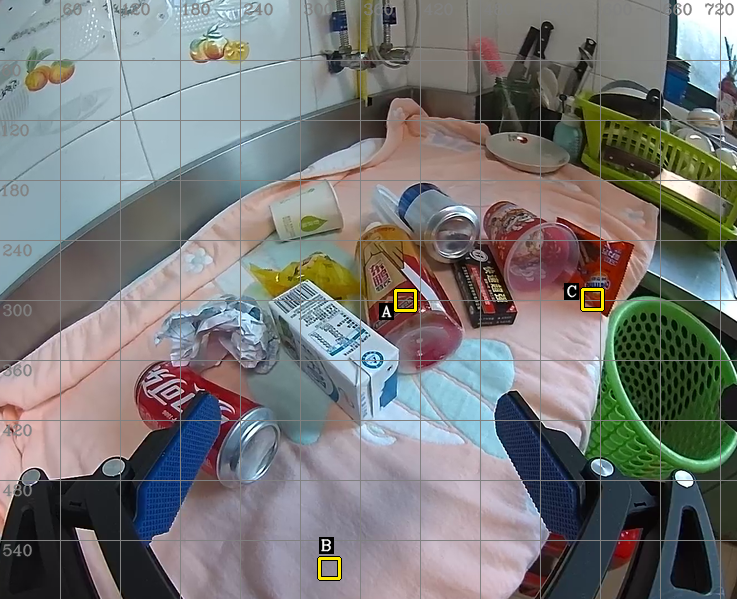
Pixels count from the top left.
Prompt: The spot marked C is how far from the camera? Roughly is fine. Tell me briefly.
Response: Somewhere near 32 centimeters.

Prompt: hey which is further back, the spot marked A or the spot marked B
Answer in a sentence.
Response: My answer is the spot marked A.

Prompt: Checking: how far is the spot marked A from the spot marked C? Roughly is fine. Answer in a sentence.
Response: I get 23 centimeters.

